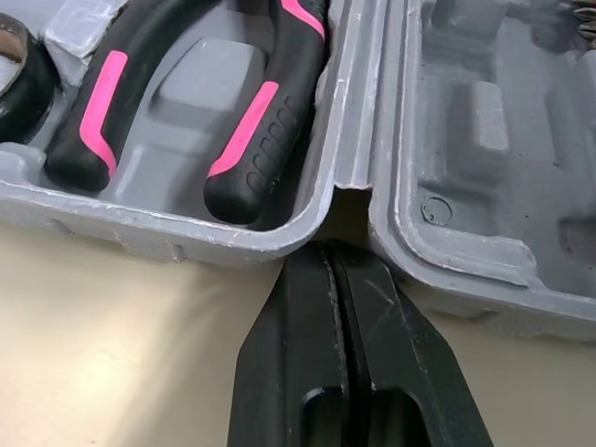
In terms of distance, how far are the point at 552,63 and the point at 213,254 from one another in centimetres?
10.9

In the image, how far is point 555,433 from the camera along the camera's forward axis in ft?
0.273

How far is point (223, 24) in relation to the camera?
11.9 cm

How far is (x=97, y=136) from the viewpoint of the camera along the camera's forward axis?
0.086 metres

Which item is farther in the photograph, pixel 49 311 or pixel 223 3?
pixel 223 3

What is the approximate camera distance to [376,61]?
9.7cm

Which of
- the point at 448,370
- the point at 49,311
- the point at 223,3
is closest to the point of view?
the point at 448,370

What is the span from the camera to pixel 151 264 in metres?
0.086

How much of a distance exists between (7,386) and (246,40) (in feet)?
0.321

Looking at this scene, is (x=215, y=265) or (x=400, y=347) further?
(x=215, y=265)

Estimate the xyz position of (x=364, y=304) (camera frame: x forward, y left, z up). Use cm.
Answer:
(6.9, -1.1, -1.3)

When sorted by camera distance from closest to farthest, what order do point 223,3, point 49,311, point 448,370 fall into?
point 448,370 → point 49,311 → point 223,3

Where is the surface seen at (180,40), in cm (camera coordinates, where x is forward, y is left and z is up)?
(11.3, 3.2, 4.9)

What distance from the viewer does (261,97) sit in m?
0.091

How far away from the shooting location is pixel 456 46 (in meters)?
0.122

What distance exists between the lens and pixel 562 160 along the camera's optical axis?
0.336 ft

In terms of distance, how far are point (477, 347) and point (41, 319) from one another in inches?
3.40

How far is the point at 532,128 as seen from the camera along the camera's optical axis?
0.110 metres

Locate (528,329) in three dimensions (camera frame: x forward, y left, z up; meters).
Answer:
(0.084, -0.044, -0.020)

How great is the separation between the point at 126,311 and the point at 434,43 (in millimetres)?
107

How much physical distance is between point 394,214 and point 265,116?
34 mm

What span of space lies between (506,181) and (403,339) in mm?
58

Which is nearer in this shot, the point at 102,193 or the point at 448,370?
the point at 448,370
